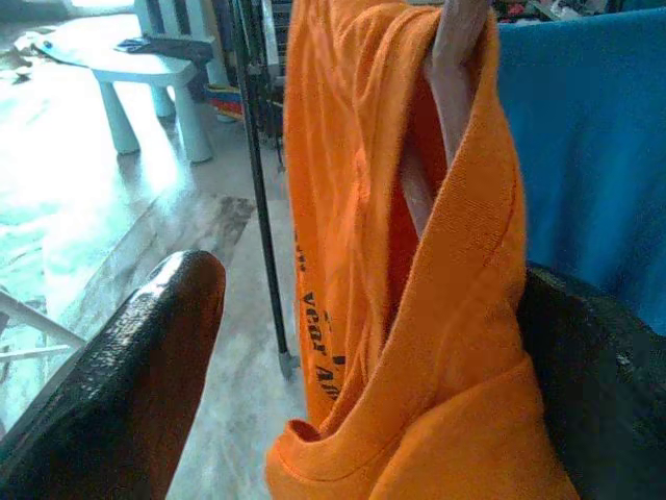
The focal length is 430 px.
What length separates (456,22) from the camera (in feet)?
0.197

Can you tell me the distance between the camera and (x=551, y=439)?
2.92 inches

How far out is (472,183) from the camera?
0.209ft

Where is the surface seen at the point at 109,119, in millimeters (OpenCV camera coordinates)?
(-650, -381, 1211)

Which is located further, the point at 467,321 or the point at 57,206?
the point at 57,206

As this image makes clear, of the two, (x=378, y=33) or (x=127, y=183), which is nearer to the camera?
(x=378, y=33)

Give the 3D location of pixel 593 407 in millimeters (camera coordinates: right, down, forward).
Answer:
(39, 24, 64)

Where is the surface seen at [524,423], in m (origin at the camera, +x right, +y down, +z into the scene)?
(0.033, 0.030, 0.073)

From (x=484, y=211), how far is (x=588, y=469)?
43 millimetres

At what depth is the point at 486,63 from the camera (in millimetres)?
60

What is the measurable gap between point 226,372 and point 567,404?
83.1cm

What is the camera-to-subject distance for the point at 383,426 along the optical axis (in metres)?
0.073

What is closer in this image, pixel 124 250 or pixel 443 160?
pixel 443 160

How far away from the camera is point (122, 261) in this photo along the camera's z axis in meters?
1.019

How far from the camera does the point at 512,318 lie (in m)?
0.071

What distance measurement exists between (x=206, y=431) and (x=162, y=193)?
694 mm

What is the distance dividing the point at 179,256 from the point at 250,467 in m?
0.732

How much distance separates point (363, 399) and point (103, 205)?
4.126 feet

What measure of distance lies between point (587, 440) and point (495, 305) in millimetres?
24

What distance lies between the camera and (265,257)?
0.695m

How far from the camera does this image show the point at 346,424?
77 millimetres
